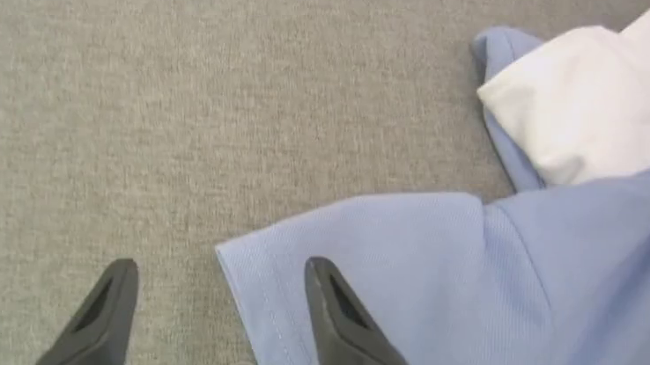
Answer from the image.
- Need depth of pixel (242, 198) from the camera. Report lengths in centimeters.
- Approximately 18.4 cm
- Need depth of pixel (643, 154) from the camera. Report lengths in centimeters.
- Approximately 21.3 cm
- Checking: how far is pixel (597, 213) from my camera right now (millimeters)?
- Approximately 193 mm
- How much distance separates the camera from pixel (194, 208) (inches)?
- Approximately 6.9 in
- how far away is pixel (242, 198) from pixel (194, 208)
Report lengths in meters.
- Approximately 0.021 m
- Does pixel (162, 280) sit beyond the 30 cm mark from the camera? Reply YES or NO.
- NO
